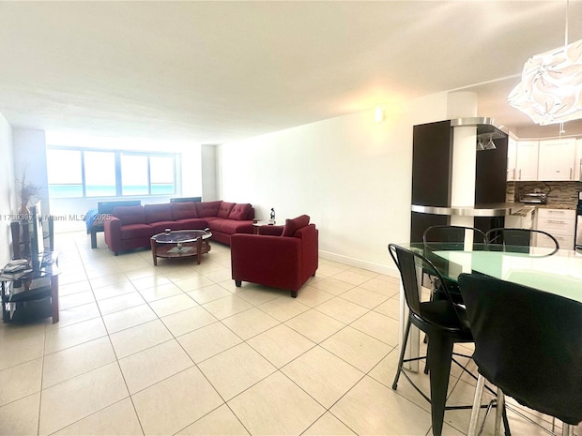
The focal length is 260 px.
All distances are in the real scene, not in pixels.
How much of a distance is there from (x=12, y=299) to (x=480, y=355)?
148 inches

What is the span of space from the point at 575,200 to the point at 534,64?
492 centimetres

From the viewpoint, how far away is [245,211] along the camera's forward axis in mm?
6090

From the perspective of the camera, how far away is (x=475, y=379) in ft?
6.08

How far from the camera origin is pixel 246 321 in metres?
2.62

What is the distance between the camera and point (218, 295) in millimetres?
3205

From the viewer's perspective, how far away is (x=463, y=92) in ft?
10.2

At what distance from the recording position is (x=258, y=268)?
3.29m

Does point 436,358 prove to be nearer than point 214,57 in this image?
Yes

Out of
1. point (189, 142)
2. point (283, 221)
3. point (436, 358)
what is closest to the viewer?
point (436, 358)

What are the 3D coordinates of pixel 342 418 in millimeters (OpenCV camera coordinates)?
(302, 1184, 1530)

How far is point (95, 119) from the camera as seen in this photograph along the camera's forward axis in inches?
176

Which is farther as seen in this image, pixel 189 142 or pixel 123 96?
pixel 189 142

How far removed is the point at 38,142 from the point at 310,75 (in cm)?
613

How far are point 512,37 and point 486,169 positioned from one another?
255 centimetres

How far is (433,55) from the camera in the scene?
2.24 metres

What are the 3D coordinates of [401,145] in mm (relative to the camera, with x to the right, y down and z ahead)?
(1526, -1000, 3592)

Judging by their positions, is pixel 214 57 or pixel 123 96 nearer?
pixel 214 57

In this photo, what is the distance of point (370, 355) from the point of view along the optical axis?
6.86 ft

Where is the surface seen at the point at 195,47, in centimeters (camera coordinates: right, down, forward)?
(-77, -138, 210)

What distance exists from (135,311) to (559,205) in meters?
6.97

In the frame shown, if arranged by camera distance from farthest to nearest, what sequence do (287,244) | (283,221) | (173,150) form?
(173,150), (283,221), (287,244)

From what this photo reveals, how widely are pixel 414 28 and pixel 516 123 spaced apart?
4.56 meters
